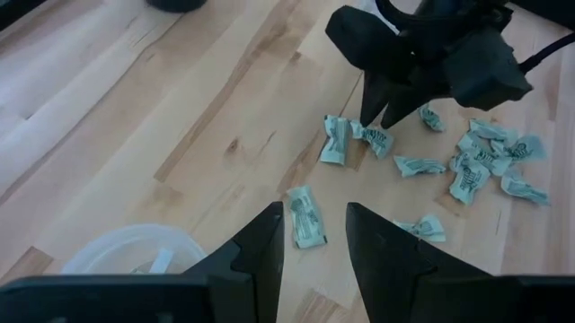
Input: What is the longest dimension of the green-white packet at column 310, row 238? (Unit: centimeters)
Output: 5.8
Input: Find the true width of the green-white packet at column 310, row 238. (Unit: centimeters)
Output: 2.7
